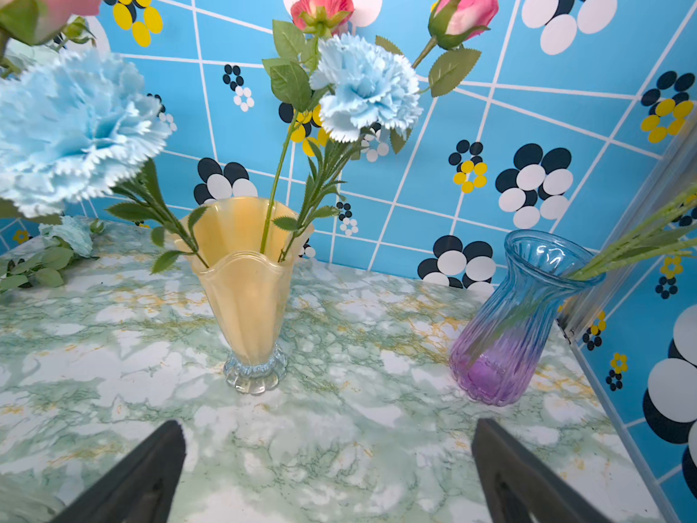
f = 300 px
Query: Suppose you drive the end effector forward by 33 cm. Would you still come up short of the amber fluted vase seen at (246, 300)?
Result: No
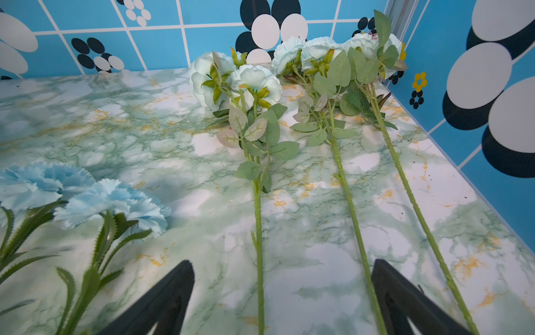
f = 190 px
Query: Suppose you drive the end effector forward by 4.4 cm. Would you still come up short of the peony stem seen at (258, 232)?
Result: Yes
